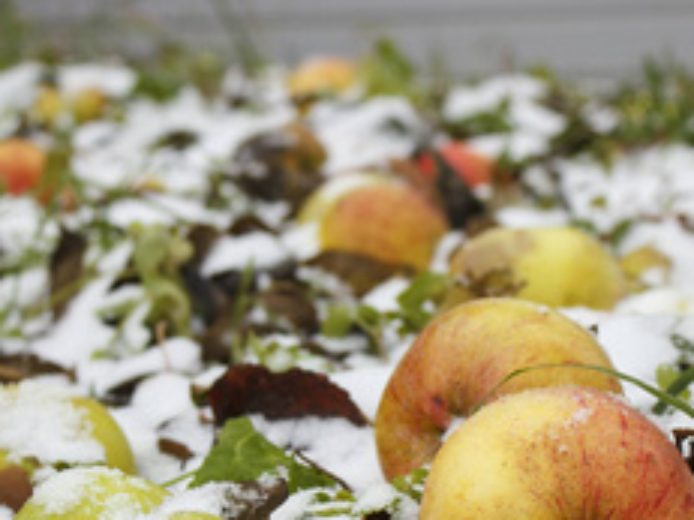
Q1. Is the fallen leaf located at 280,395 farther from the camera than the apple located at 551,500, or is it the other way around?
A1. the fallen leaf

